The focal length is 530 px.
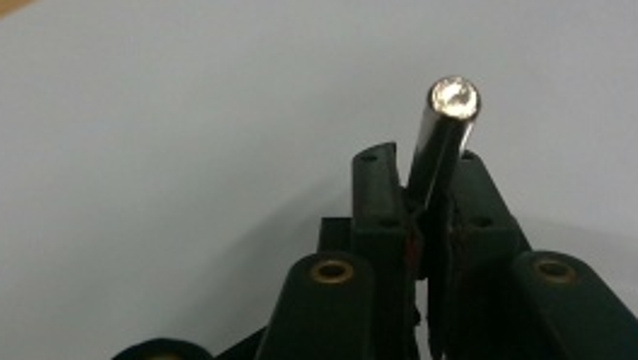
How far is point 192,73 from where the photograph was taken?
16.5 centimetres

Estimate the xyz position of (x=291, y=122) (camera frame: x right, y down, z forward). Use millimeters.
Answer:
(-8, -17, 155)

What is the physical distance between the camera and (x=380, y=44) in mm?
168

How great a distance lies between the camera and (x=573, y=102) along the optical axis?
0.509 ft

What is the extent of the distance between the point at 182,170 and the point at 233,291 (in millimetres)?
38

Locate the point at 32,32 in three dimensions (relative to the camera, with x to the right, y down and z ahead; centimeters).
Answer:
(-9.1, -4.7, 17.4)

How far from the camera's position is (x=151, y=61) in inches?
6.59

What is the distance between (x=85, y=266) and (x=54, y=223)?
0.016m

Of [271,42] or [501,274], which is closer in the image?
[501,274]

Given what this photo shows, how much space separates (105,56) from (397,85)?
0.301 feet

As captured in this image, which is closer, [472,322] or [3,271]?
[472,322]

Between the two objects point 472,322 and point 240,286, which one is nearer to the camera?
point 472,322

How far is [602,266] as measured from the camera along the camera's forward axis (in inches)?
5.15

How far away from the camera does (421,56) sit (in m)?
0.165

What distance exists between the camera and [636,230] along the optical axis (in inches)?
5.31

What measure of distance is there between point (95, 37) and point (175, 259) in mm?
82

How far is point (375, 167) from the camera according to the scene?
97 millimetres

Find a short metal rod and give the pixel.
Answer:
(443,141)
